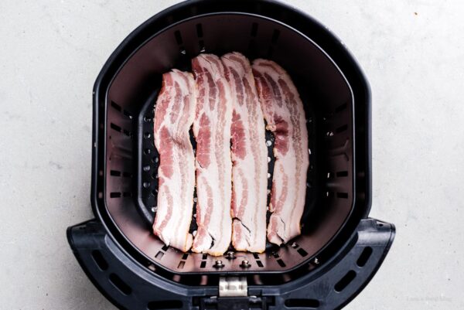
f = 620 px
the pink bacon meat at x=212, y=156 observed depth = 647 mm.
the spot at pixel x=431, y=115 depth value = 661 mm.
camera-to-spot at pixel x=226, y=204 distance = 646 mm.
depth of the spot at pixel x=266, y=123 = 656 mm.
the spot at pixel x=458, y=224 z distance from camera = 661 mm.
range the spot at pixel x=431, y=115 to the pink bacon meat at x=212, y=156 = 238 mm.
